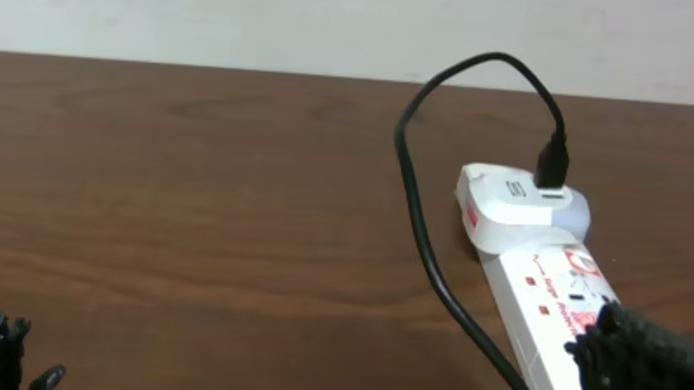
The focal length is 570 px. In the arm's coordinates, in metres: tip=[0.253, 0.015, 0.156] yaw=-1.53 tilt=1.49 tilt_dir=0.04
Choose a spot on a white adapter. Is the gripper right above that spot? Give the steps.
White adapter: at (527, 223)
Where the gripper would land: below the picture
Gap right in the picture ≈ 0.139 m
Gap up in the picture ≈ 0.204 m
Picture right, in the arm's axes = (cos(yaw), sin(yaw)) = (cos(-1.53), sin(-1.53)) = (0.041, -0.999)
Picture up, in the arm's axes = (-sin(yaw), cos(yaw)) = (0.999, 0.041)
Move = gap right × picture right + gap up × picture up = 0.139 × (0.041, -0.999) + 0.204 × (0.999, 0.041) = (0.209, -0.130) m
New position = tip + move = (0.253, 0.015) + (0.209, -0.130) = (0.462, -0.115) m
Distance to move = √(0.209² + (-0.130)²) = 0.246 m
Lined up (within 0.02 m)? 0.246 ≥ 0.02, so no
